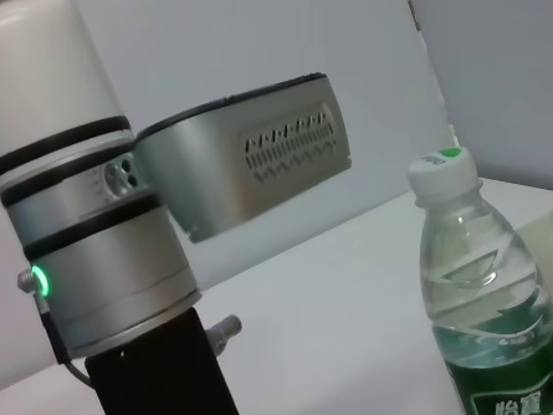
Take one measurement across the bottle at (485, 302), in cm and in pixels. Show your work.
Physical size ~ 5.7 cm
Opposite edges: (432, 321), (545, 283)
Apparent size = sqrt((545 - 432)**2 + (321 - 283)**2) = 119 px
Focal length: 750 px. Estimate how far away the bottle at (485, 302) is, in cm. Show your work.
Depth = focal length * physical size / apparent size = 750 * 5.7 / 119 = 35.9 cm
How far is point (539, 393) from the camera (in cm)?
35.6
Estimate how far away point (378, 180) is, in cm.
93.8
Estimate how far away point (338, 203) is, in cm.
92.4
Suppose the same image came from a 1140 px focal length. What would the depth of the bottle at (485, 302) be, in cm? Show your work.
Depth = focal length * physical size / apparent size = 1140 * 5.7 / 119 = 54.6 cm
